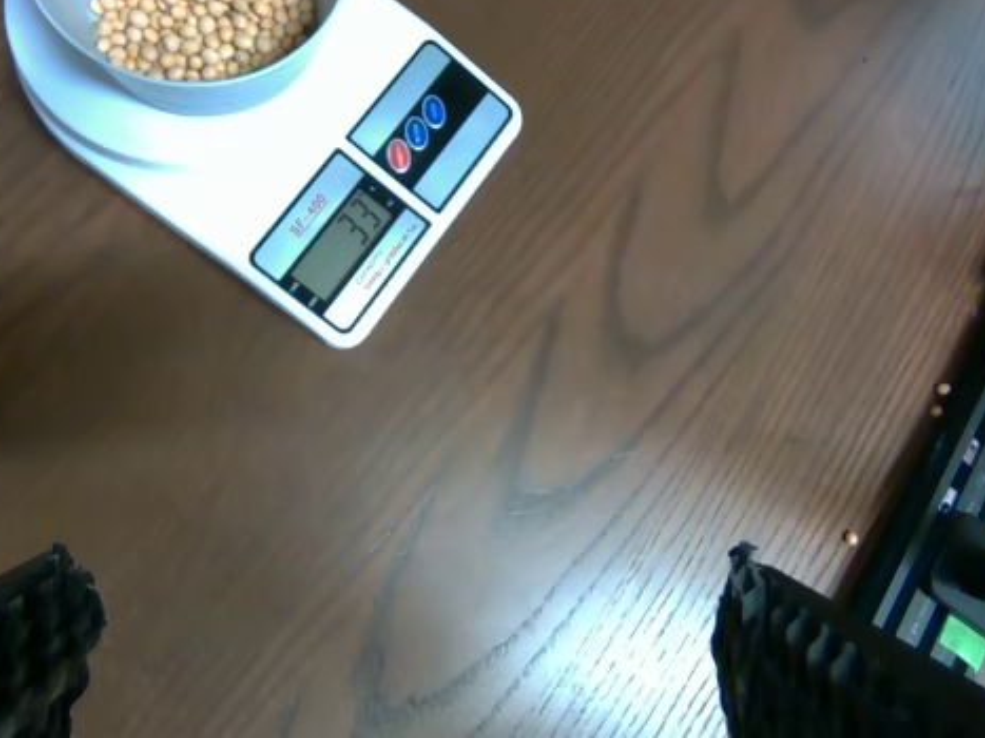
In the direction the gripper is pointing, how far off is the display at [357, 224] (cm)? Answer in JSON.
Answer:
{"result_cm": 23.7}
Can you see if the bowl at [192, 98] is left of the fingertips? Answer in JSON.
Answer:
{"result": true}
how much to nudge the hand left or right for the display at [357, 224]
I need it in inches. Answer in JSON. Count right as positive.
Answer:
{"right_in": -1.0}
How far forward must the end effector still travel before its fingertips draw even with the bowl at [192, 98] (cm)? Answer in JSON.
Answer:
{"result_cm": 20.5}
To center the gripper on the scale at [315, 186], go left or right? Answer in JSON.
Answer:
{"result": "left"}
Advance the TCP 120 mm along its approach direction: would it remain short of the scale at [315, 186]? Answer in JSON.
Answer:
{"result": true}
